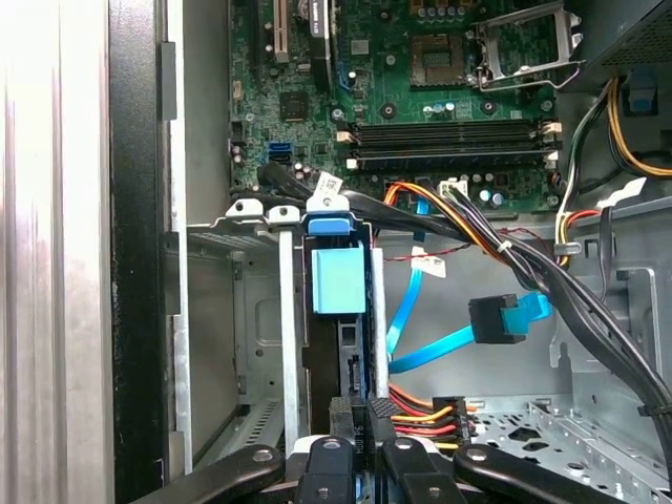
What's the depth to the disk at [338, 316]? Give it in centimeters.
Estimated at 17.2 cm.
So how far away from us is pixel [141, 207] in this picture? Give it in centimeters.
It's roughly 15.6 cm from the lens.
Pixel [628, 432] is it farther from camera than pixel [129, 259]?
yes
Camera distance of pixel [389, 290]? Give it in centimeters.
Roughly 32.2 cm.
